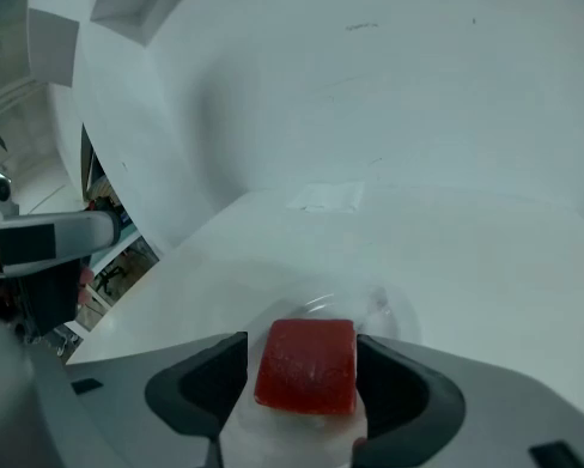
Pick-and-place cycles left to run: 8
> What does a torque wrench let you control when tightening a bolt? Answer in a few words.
The tightening torque applied
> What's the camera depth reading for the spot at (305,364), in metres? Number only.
0.081
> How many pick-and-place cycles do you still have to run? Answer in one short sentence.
I have 8 pick-and-place cycles left to run.
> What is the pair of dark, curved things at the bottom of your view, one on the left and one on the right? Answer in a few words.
Gripper fingers
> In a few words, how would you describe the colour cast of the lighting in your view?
Cool, slightly bluish-green
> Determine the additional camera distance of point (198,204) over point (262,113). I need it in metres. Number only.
0.271
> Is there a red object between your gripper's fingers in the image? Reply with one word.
Yes
